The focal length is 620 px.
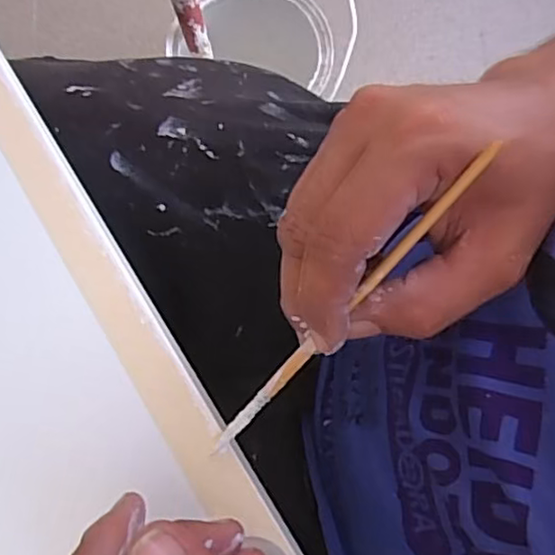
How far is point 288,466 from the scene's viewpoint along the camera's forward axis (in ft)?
1.199

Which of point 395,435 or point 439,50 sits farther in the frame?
point 439,50

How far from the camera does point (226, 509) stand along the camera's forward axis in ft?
0.920

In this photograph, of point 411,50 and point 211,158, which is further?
point 411,50

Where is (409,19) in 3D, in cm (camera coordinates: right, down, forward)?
(17.4, -34.7, 83.4)

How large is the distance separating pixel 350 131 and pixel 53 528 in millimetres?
418

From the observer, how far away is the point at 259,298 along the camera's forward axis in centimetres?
37.4

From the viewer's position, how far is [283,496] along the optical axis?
0.357 metres

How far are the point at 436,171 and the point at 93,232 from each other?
18.1 cm

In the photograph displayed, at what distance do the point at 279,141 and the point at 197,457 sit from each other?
7.58 inches

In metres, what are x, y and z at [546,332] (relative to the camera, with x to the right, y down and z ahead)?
(0.096, 0.019, 0.236)

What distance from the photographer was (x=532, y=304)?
23.9 centimetres

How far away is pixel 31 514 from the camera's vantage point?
1.583 feet

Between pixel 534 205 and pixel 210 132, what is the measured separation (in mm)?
203

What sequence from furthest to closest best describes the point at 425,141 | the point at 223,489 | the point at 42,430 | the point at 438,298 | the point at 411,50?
the point at 411,50
the point at 42,430
the point at 223,489
the point at 438,298
the point at 425,141

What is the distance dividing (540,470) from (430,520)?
0.218 ft

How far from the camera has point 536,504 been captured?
0.741ft

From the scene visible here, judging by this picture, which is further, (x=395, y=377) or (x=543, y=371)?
(x=395, y=377)

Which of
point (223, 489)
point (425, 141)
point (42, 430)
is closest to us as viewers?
point (425, 141)

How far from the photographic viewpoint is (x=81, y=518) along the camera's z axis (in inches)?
19.78

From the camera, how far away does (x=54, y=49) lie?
0.790 m

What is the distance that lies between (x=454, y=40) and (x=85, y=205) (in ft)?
2.195

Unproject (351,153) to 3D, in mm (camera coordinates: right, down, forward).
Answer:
(26, -44, 222)
